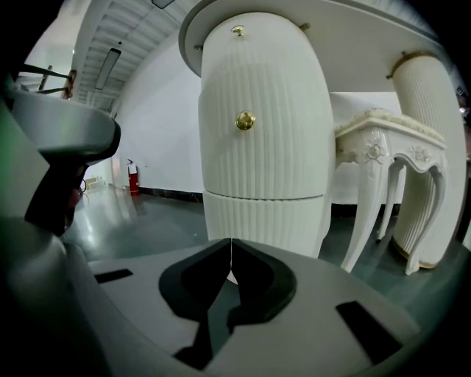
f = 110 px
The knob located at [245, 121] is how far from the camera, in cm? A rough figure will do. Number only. 13
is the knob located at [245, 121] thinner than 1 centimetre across No
